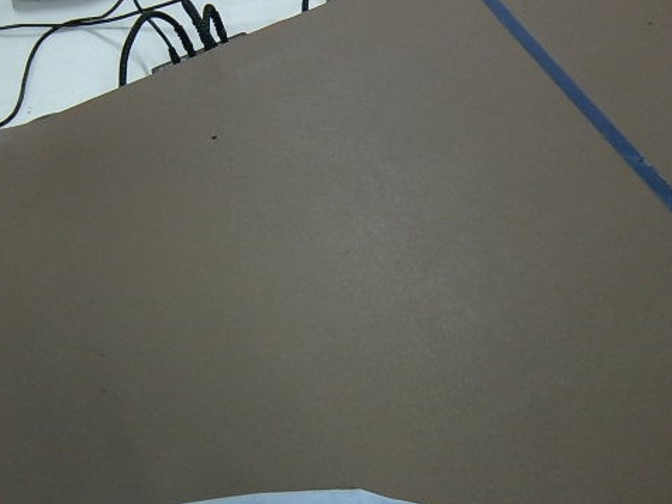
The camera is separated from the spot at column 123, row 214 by 15.8 inches.
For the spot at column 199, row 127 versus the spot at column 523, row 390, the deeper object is the spot at column 199, row 127.
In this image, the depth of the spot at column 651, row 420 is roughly 11.9 inches.
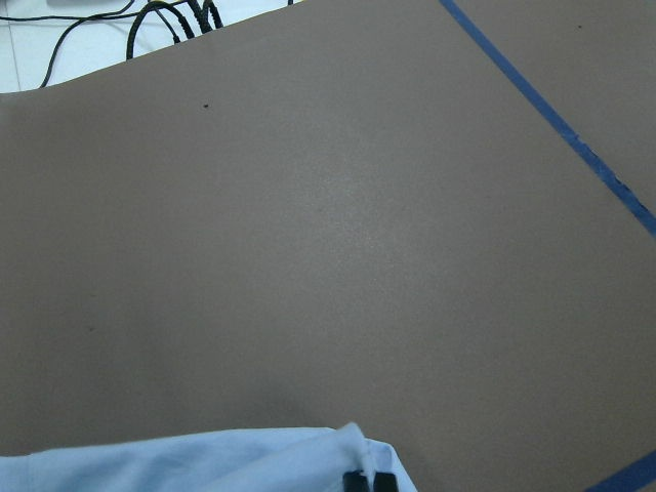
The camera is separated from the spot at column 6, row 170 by 13.0 inches.
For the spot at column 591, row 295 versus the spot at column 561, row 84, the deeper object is the spot at column 561, row 84.
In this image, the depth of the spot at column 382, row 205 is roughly 11.8 inches.
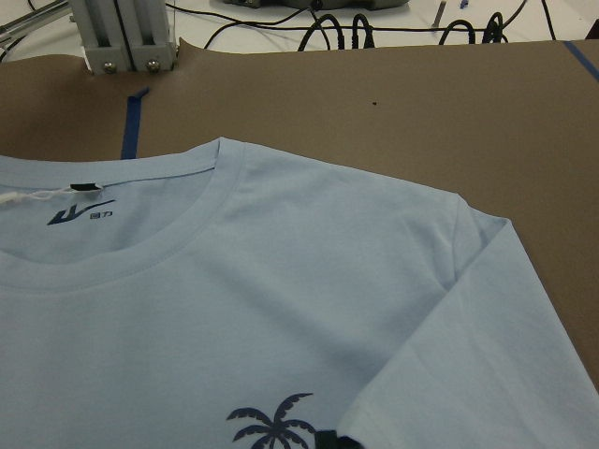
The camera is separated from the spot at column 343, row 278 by 9.7 inches.
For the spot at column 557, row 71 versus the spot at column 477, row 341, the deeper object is the spot at column 557, row 71.
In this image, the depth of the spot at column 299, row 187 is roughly 11.3 inches.
